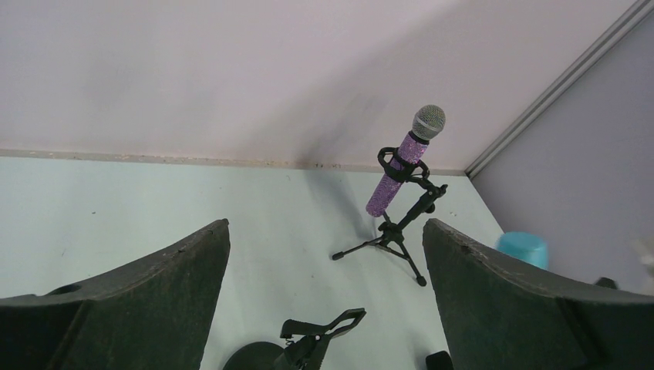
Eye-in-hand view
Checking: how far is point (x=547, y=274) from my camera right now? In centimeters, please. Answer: 8.6
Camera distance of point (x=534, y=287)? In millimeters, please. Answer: 74
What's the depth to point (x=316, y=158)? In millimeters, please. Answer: 766
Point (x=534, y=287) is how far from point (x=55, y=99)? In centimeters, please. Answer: 62.4
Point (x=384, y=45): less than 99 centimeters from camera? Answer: yes
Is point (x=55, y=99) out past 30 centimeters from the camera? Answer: yes
